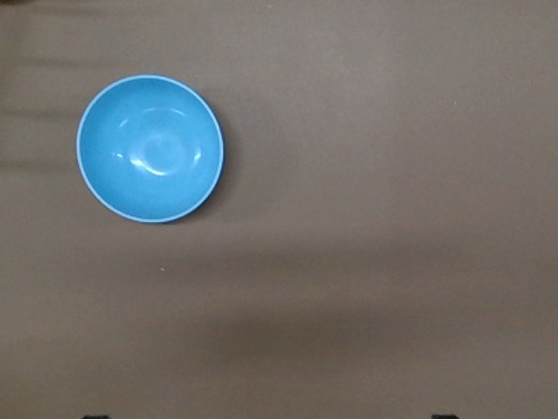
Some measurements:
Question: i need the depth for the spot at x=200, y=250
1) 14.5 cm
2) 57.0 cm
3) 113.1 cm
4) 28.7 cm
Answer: 2) 57.0 cm

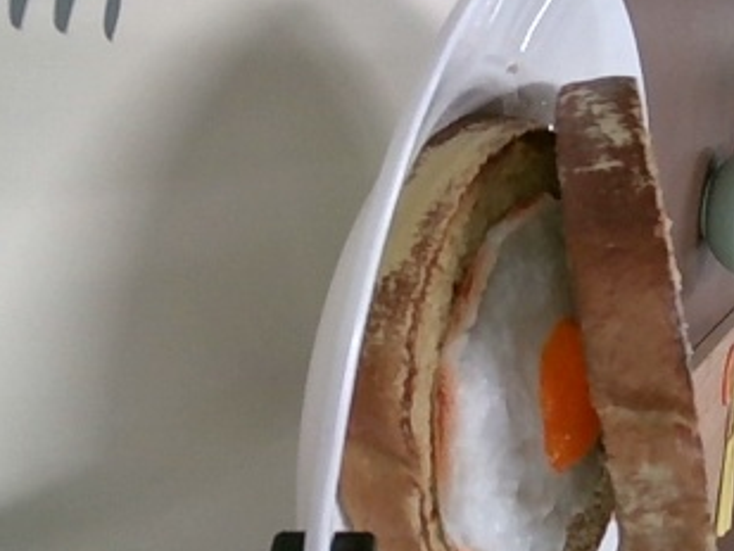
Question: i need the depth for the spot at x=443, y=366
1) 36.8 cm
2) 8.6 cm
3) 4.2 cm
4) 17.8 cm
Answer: 4) 17.8 cm

